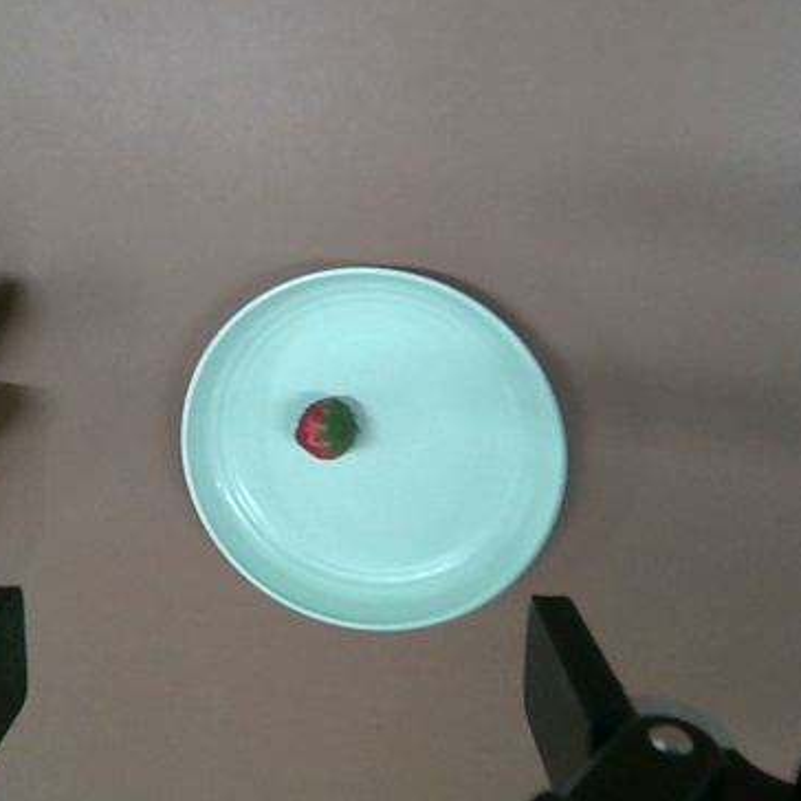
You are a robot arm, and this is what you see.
Laterally, the pale mint plate at x=403, y=531 lies away from the gripper tips by 5.0 cm right.
The forward distance from the fingertips along the tool axis to the pale mint plate at x=403, y=531 is 29.5 cm.
The distance from the fingertips to the strawberry at x=326, y=432 is 26.7 cm.
